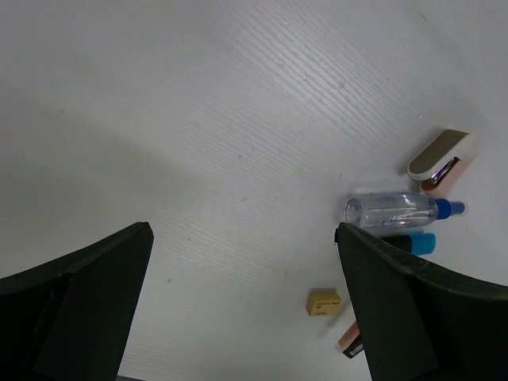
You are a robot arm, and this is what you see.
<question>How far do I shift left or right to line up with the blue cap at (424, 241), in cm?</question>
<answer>Around 18.6 cm to the right.</answer>
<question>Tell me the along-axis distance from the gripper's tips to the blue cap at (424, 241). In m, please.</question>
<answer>Estimated 0.087 m.</answer>
